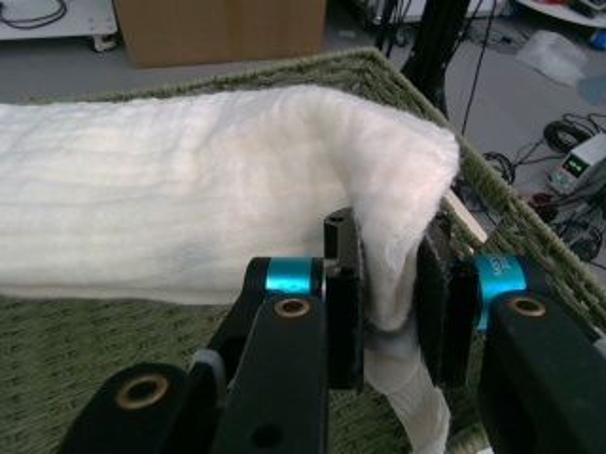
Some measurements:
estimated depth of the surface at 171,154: 15.6 centimetres.
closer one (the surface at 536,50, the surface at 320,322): The surface at 320,322.
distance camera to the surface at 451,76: 176.6 centimetres.
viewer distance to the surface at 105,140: 16.1 centimetres.
